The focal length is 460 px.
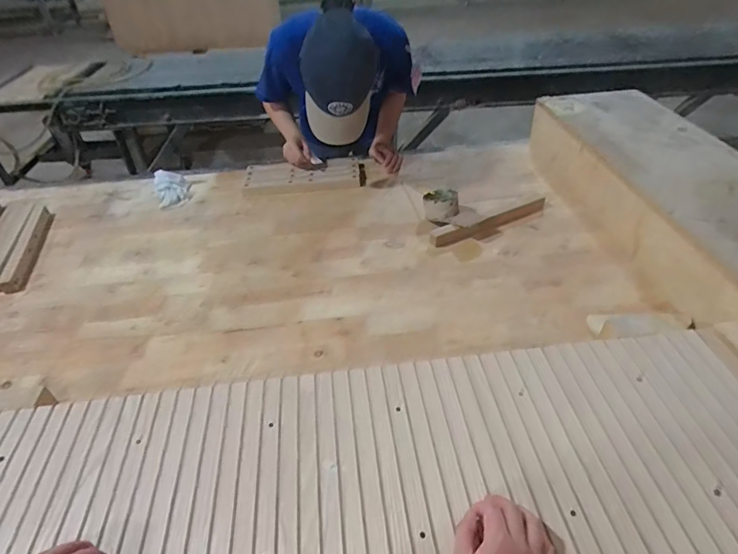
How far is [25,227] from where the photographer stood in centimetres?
105.3

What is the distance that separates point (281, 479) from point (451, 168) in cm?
99.6

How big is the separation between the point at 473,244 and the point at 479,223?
0.241 feet

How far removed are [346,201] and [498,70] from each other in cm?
143.0

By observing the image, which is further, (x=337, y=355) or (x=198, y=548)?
(x=337, y=355)

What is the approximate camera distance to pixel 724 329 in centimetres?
70.6

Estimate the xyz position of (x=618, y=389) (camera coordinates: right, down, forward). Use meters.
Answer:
(0.347, 0.157, 0.637)

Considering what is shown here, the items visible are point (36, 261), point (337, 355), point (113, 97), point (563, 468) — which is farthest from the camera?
point (113, 97)

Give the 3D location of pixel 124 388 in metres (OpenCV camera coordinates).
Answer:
(-0.398, 0.180, 0.743)

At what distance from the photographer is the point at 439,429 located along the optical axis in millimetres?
608

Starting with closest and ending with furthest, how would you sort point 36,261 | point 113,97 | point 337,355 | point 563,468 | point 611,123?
point 563,468, point 337,355, point 36,261, point 611,123, point 113,97

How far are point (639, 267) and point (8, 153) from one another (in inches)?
99.08

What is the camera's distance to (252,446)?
596 mm

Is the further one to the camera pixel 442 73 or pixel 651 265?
pixel 442 73

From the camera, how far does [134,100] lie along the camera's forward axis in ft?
6.727

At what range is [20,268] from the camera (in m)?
0.991

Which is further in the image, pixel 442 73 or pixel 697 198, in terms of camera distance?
pixel 442 73

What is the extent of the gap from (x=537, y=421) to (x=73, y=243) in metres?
1.060

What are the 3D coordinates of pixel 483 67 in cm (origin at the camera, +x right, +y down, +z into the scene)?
(54.7, -99.6, 217.9)

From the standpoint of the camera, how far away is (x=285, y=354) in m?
0.790

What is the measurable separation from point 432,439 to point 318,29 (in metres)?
0.876

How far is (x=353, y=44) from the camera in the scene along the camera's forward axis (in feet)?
3.259

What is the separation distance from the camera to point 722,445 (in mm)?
584
